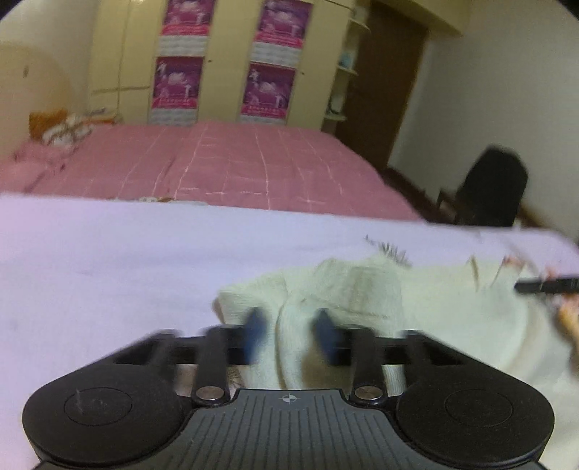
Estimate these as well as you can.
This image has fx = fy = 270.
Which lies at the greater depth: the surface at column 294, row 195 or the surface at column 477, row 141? The surface at column 477, row 141.
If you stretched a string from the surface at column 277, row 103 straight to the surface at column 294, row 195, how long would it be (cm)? 155 centimeters.
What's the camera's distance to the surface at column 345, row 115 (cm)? 252 centimeters.
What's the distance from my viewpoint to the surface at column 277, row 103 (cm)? 200 centimeters.
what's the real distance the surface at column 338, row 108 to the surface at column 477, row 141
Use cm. 149 centimeters.
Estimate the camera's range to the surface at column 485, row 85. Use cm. 175 centimeters.
